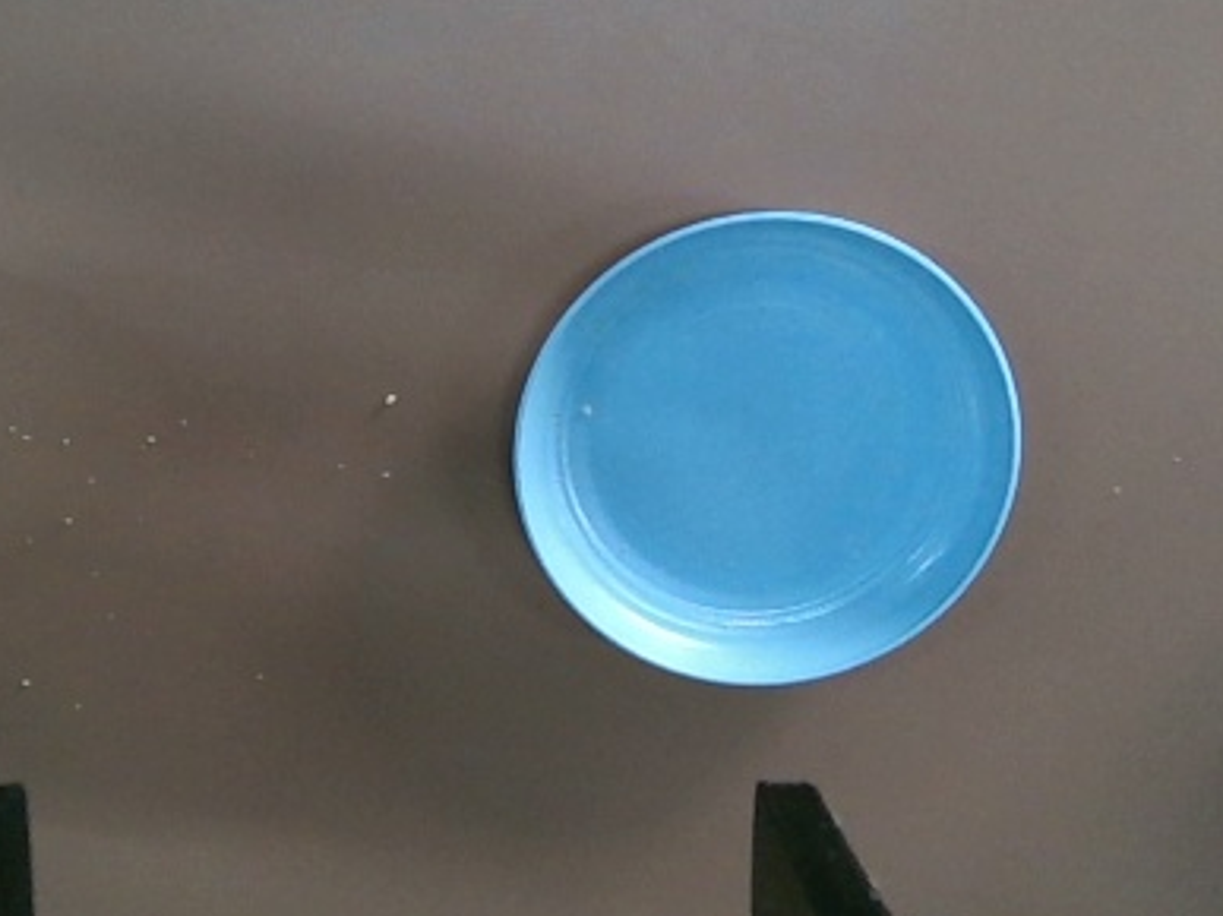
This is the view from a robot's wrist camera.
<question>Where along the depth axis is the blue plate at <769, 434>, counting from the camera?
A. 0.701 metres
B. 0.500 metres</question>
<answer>B. 0.500 metres</answer>
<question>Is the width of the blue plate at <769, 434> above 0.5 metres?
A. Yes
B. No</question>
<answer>B. No</answer>
